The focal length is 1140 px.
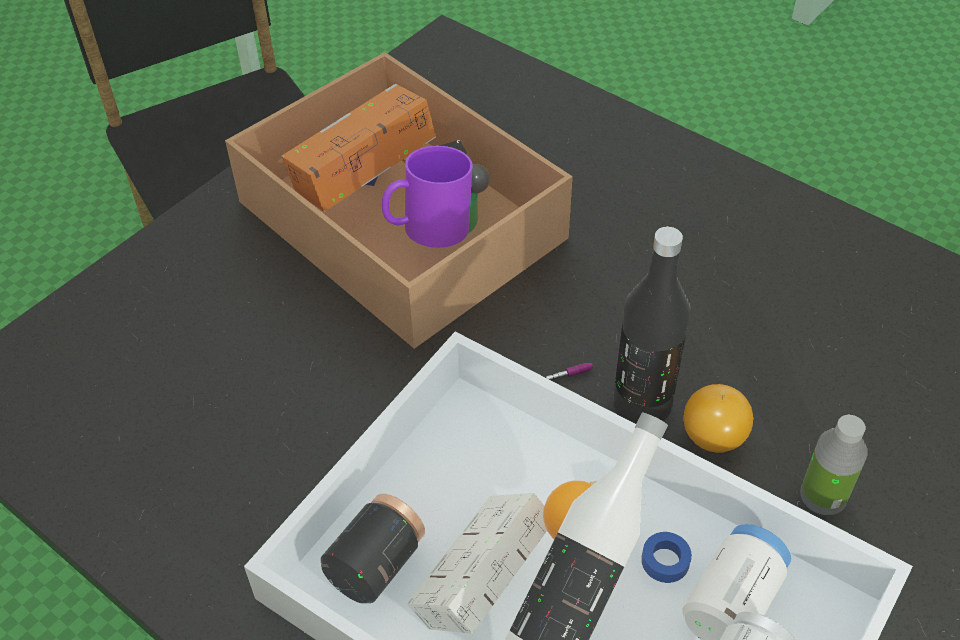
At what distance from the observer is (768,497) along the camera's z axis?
1.280 metres

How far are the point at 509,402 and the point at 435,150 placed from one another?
367 millimetres

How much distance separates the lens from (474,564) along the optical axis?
1.220 meters

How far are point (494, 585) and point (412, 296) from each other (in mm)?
405

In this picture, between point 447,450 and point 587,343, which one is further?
point 587,343

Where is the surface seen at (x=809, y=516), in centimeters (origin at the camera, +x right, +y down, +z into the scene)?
(36.6, 21.8, 126.4)

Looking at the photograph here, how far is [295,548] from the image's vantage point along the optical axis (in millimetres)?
1291

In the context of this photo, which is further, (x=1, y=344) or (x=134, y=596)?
(x=1, y=344)

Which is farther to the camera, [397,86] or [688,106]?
[688,106]

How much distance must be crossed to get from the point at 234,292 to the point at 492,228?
38.3 centimetres

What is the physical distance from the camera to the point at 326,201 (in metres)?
1.584

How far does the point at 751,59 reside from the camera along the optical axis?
344.7 cm

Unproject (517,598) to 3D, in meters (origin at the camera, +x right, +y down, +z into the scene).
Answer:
(0.042, 0.314, 1.282)

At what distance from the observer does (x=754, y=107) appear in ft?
10.818

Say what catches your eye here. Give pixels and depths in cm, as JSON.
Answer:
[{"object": "bottle", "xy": [590, 548], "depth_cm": 113.5}, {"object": "box", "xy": [480, 563], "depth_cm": 121.3}]

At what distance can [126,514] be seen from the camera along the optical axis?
53.69 inches

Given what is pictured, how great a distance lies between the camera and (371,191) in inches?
67.94

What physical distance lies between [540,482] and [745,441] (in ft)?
0.870
